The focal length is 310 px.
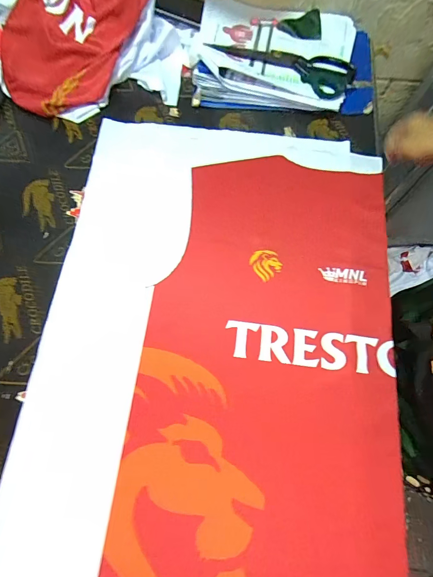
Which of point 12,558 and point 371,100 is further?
point 371,100

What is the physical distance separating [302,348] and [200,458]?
214mm

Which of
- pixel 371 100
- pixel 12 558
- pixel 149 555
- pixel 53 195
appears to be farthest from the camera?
pixel 371 100

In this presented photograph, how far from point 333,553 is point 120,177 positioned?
0.675 m

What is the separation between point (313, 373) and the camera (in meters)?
0.456

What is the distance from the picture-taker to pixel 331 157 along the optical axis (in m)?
0.613

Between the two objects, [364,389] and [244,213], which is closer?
[364,389]

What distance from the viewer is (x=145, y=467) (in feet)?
1.312

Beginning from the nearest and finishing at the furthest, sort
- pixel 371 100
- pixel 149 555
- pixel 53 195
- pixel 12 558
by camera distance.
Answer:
pixel 149 555
pixel 12 558
pixel 53 195
pixel 371 100

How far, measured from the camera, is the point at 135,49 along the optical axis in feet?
2.046

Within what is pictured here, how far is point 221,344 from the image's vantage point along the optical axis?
46.9 cm

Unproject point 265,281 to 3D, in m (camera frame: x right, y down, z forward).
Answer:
(0.077, -0.008, 0.513)

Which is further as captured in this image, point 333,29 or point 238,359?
point 333,29

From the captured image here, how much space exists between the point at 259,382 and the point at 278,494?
0.144 meters

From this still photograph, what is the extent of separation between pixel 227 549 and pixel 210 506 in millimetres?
51

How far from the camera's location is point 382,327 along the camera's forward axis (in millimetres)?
488

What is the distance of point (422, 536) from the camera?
1061mm

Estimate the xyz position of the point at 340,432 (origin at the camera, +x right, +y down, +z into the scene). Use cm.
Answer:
(16.8, 19.8, 42.5)

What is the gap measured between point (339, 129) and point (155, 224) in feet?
1.328

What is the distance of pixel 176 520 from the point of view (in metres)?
0.382

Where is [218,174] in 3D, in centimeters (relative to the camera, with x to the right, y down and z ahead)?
(0.1, -20.8, 58.9)

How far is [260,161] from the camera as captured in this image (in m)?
0.601

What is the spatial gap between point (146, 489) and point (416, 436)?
37.8cm
